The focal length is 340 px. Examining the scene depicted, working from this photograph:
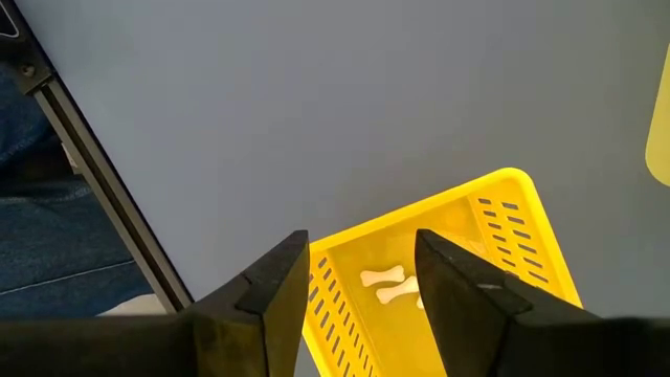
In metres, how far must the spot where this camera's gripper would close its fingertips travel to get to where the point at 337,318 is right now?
0.090

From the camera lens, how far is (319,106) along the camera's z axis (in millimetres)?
197

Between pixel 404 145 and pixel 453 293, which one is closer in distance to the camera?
pixel 453 293

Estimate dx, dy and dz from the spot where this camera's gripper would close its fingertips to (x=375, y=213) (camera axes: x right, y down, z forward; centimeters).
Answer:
(1.3, -0.4, 9.2)

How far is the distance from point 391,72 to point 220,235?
14.3 centimetres

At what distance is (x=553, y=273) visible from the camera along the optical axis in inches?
5.49

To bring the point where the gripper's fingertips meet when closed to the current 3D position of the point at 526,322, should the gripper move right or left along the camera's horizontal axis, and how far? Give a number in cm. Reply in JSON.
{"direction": "right", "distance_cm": 2.1}

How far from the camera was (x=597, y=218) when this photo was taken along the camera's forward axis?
0.610 feet

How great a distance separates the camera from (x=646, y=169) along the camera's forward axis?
17.9 cm

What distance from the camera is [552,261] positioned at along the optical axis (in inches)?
5.36

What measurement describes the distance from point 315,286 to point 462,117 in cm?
12.0

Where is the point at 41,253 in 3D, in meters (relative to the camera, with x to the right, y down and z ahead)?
(-0.247, 0.055, 0.284)

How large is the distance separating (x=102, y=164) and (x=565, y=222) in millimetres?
283

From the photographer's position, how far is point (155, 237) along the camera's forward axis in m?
0.223

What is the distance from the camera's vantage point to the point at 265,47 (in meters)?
0.196

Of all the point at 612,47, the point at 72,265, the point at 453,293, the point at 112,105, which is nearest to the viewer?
the point at 453,293

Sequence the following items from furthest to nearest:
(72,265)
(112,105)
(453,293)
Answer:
(72,265)
(112,105)
(453,293)

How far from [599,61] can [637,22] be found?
0.94 inches

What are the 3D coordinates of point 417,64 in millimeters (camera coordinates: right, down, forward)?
(45, -68, 187)

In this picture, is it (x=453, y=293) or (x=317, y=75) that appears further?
(x=317, y=75)

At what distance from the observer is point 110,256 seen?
268mm

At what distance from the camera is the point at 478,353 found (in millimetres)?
70

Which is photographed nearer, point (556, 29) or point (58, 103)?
point (556, 29)

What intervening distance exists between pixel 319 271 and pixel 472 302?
120mm

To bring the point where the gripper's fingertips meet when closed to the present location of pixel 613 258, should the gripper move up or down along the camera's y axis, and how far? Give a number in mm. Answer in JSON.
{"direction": "down", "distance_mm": 20}

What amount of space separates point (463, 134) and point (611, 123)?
3.00 inches

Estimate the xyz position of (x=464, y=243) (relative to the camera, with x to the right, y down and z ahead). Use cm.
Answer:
(7.5, 3.1, 19.5)
